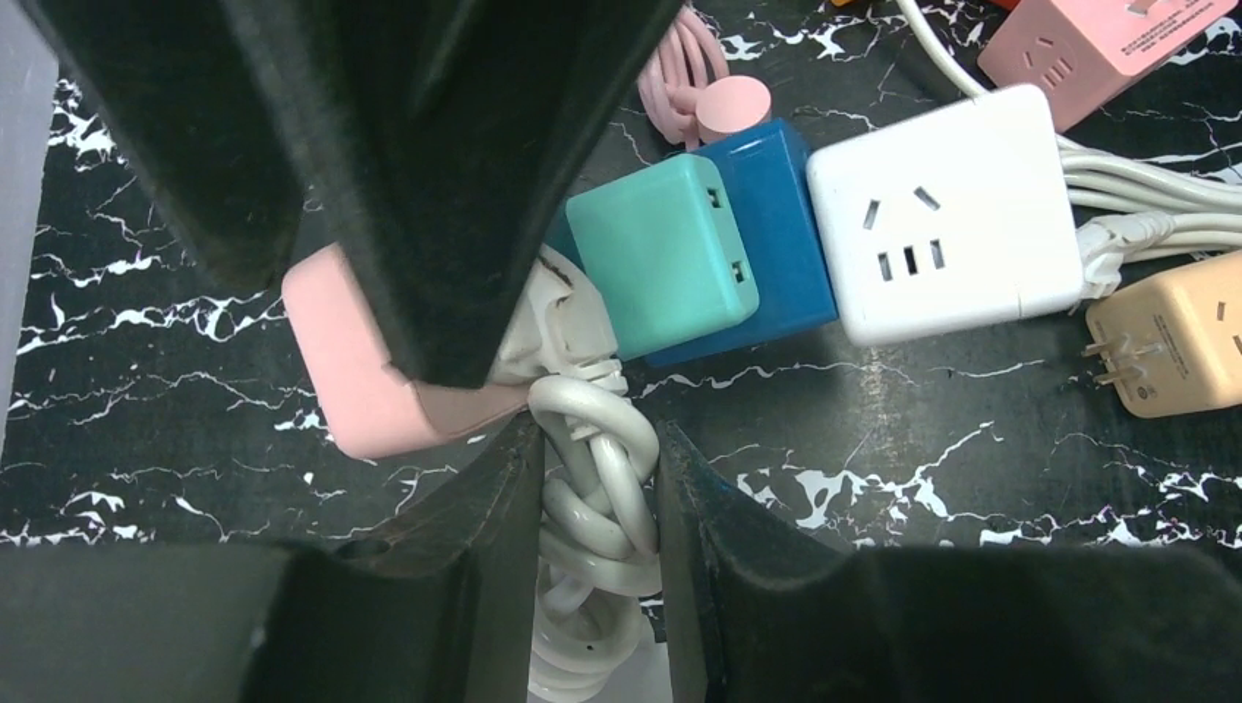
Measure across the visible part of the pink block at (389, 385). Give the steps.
Physical size ≈ 4.1 cm
Edge pixels: (285, 308), (458, 437)
Size in pixels = sqrt((458 - 285)^2 + (437 - 308)^2) = 216 px
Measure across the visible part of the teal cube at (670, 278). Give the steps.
Physical size ≈ 3.9 cm
Edge pixels: (634, 173), (691, 338)
Size in pixels = sqrt((691 - 634)^2 + (338 - 173)^2) = 175 px
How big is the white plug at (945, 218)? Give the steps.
Physical size ≈ 5.2 cm
Edge pixels: (921, 116), (971, 327)
Size in pixels = sqrt((971 - 921)^2 + (327 - 116)^2) = 217 px
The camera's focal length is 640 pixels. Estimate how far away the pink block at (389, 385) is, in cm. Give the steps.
Distance = focal length * physical size / size in pixels = 640 * 4.1 / 216 = 12.1 cm
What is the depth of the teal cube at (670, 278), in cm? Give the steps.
Distance = focal length * physical size / size in pixels = 640 * 3.9 / 175 = 14.3 cm
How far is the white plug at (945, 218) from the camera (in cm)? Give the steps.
Distance = focal length * physical size / size in pixels = 640 * 5.2 / 217 = 15.3 cm
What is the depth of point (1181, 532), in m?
0.28
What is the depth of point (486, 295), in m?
0.08
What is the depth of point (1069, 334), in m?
0.30
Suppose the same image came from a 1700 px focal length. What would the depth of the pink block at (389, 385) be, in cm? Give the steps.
Distance = focal length * physical size / size in pixels = 1700 * 4.1 / 216 = 32.3 cm
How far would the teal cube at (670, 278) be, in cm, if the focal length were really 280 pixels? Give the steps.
Distance = focal length * physical size / size in pixels = 280 * 3.9 / 175 = 6.2 cm
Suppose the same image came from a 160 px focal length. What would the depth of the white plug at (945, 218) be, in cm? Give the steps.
Distance = focal length * physical size / size in pixels = 160 * 5.2 / 217 = 3.8 cm
